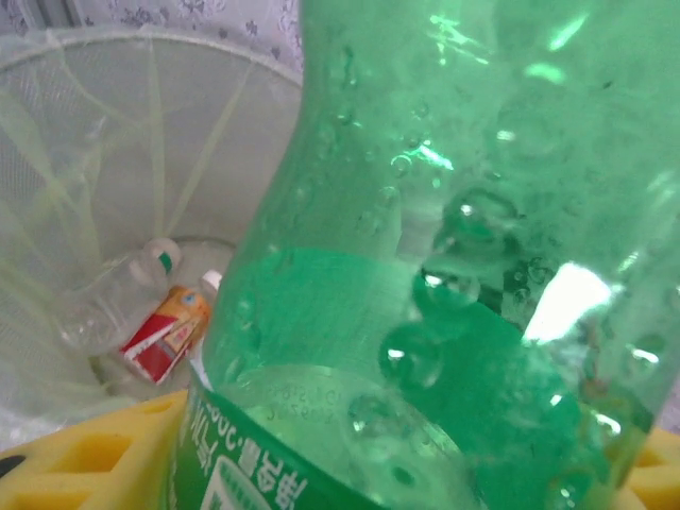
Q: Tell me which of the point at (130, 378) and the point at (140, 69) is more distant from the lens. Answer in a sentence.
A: My answer is the point at (130, 378).
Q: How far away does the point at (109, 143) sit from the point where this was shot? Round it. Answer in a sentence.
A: That's 33 cm.
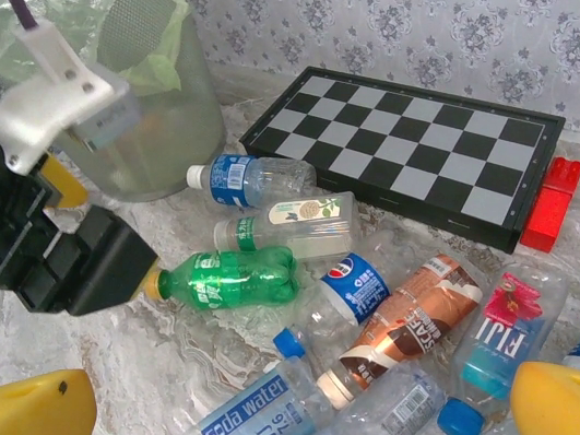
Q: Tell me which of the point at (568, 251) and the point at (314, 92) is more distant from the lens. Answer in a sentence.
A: My answer is the point at (314, 92).
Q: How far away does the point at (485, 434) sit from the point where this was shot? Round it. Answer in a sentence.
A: That's 32 cm.
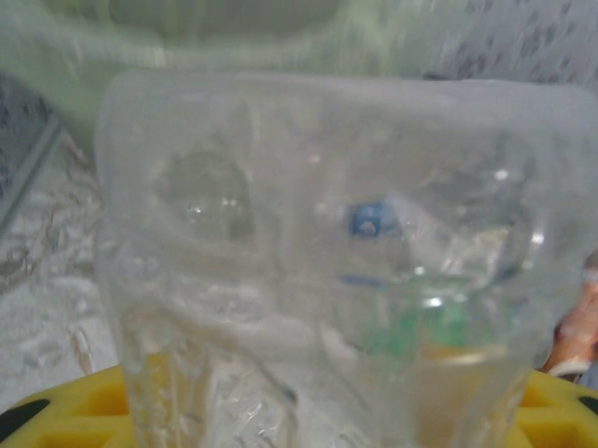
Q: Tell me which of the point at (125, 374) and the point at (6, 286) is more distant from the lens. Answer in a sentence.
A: My answer is the point at (6, 286).
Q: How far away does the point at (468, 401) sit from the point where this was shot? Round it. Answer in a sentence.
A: That's 6 cm.
